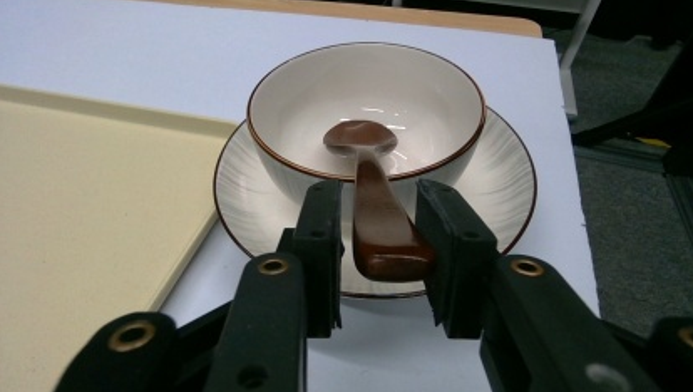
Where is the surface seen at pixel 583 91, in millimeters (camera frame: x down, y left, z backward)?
(-423, -957, -1459)

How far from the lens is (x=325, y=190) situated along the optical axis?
103 mm

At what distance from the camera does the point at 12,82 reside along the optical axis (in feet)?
1.127

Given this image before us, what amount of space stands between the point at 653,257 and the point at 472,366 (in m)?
1.075

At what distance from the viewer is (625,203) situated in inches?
41.73

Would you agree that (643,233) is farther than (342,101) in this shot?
Yes

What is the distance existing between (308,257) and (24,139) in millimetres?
325

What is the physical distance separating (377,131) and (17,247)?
22.4 centimetres

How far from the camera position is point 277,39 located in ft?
1.273

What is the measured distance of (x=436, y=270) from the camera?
0.084m

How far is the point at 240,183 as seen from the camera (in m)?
0.216

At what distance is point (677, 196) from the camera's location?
3.522 ft

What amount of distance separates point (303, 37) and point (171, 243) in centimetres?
27.3

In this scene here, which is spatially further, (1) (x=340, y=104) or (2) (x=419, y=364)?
(1) (x=340, y=104)

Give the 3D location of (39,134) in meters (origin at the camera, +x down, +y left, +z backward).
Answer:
(-0.049, 0.245, -0.287)

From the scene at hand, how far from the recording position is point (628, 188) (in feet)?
3.603

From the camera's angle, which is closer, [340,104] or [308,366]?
[308,366]
